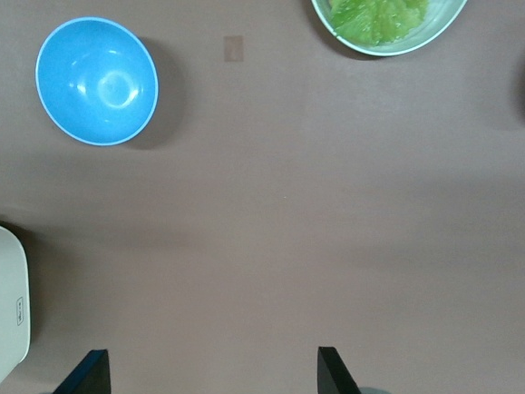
My hand camera: how far up or down to the blue bowl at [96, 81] from my aim (mm)?

213 mm up

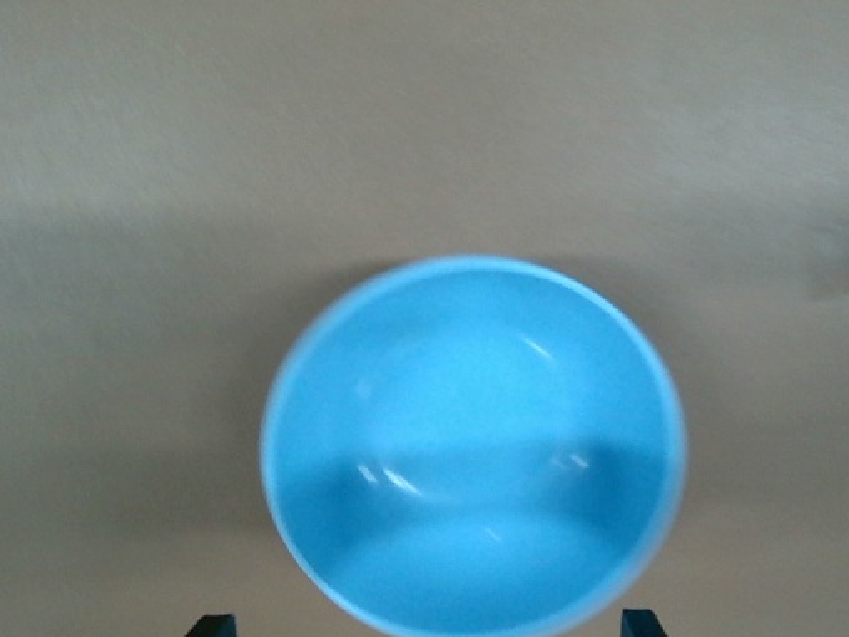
My hand camera: how far up or down to the blue bowl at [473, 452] from my aim (mm)?

24 mm up

